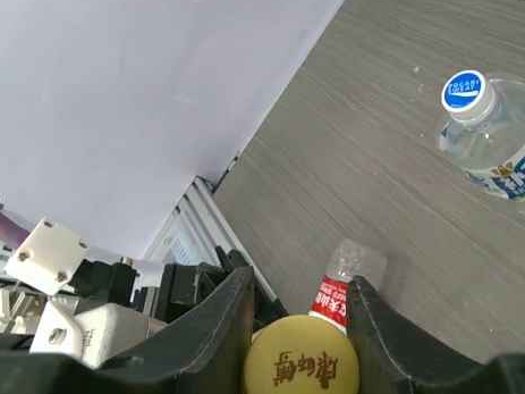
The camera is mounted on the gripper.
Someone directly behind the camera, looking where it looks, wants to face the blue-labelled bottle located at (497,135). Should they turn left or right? right
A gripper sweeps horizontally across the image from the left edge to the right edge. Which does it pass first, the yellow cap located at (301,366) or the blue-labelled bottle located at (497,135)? the yellow cap
